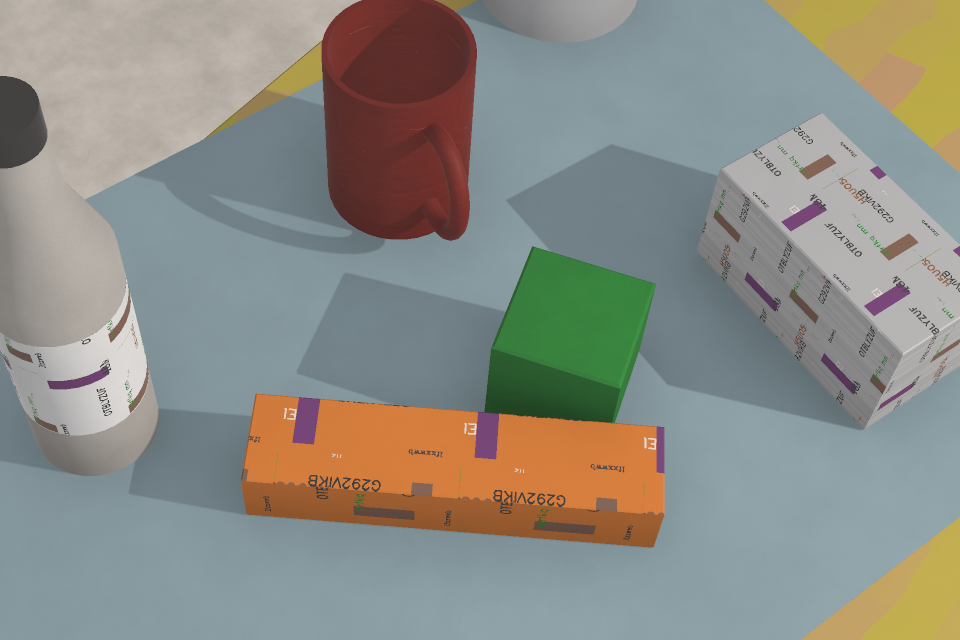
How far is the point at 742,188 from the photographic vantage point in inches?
29.98

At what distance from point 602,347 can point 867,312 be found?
4.97 inches

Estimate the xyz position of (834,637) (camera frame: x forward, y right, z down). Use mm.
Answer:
(711, 163, 146)

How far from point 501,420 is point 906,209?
8.93 inches

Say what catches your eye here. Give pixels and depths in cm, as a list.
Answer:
- bottle (66,307): 62.3 cm
- box (838,267): 73.8 cm

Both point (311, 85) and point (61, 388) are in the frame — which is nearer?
point (61, 388)

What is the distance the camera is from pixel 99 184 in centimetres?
161.4

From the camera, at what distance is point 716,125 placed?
0.878m

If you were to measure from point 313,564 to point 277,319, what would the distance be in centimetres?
13.8

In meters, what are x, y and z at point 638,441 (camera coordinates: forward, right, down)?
(0.721, 0.074, 0.057)

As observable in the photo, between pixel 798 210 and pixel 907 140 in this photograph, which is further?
pixel 907 140

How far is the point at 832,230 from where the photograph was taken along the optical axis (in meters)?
0.750

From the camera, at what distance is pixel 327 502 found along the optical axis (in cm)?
71.3

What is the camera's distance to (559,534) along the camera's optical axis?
72.5cm

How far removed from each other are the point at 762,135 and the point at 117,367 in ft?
1.301

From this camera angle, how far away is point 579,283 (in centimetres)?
73.6

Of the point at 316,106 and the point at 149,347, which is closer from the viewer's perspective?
the point at 149,347

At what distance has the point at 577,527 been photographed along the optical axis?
71.7 centimetres
